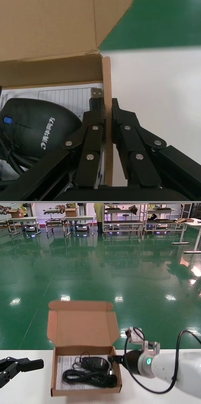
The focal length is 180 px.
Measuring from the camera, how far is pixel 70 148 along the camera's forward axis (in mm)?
95

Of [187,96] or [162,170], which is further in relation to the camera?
[187,96]

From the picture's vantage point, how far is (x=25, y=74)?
0.187m

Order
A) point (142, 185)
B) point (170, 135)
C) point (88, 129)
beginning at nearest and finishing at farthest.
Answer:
1. point (142, 185)
2. point (88, 129)
3. point (170, 135)

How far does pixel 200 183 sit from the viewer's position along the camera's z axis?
0.074m

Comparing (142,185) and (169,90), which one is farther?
(169,90)

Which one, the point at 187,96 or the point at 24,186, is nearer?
the point at 24,186

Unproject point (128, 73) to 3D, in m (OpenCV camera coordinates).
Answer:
(0.039, -0.038, 0.261)

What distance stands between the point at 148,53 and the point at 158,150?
0.644 ft

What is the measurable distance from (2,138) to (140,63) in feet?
0.643

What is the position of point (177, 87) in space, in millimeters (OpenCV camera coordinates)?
(100, -17, 240)

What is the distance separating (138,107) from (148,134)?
0.462 ft

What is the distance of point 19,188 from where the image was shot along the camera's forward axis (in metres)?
0.071

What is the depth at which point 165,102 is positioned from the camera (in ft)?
0.783

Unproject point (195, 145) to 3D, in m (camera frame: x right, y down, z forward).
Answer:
(0.111, 0.053, 0.214)

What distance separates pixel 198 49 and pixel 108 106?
17.6 cm

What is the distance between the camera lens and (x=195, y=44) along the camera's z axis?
249 mm

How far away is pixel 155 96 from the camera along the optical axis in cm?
24.4

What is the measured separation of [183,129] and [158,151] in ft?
0.486

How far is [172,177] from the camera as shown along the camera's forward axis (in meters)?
0.090

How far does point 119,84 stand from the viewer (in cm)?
25.8

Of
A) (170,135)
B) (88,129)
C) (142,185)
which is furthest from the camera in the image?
(170,135)
